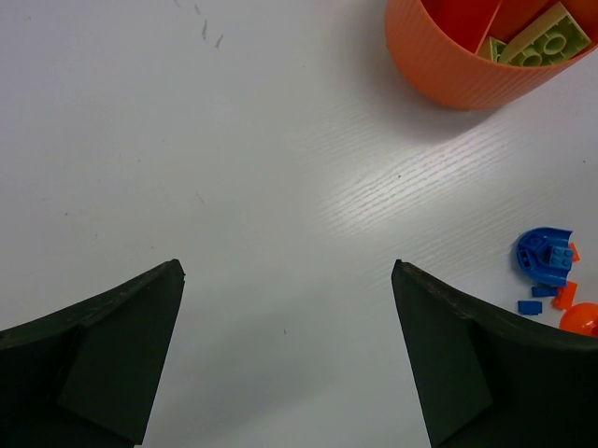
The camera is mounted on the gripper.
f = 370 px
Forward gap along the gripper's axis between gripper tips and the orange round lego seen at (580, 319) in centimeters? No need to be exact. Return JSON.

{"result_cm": 5}

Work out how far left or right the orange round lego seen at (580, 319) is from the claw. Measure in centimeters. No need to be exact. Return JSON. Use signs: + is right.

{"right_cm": 24}

